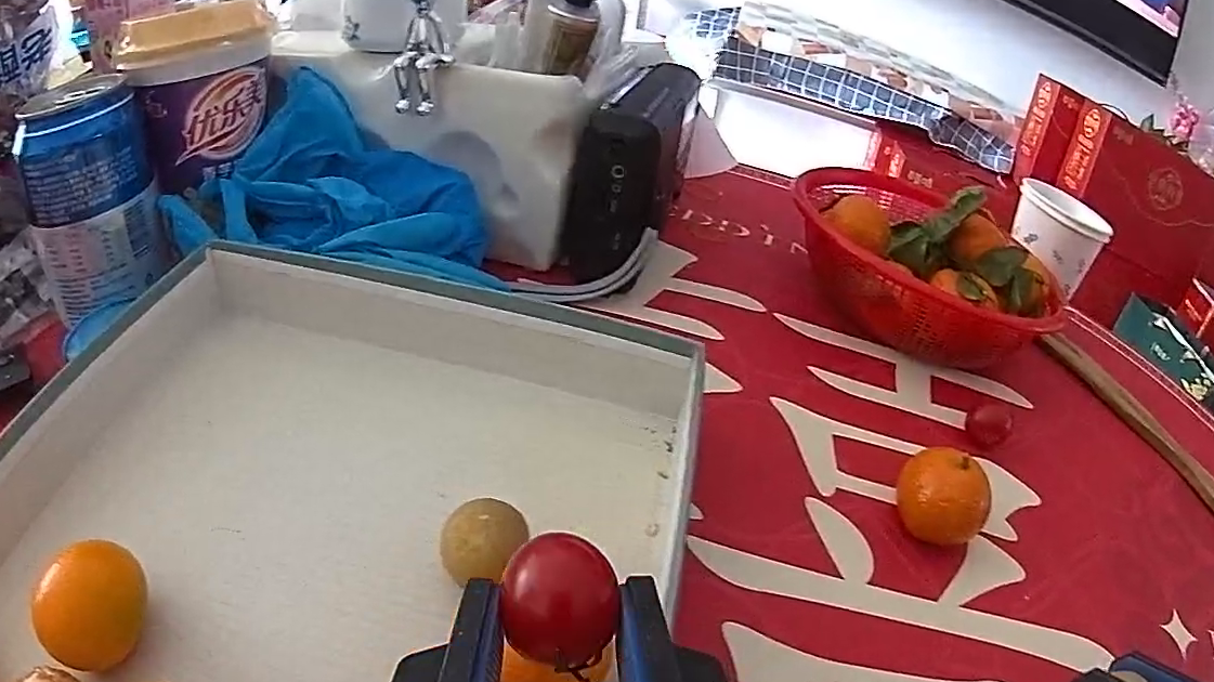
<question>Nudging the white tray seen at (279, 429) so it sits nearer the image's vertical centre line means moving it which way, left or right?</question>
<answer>right</answer>
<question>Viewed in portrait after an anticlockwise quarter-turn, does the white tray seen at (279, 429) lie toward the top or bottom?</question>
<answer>bottom</answer>
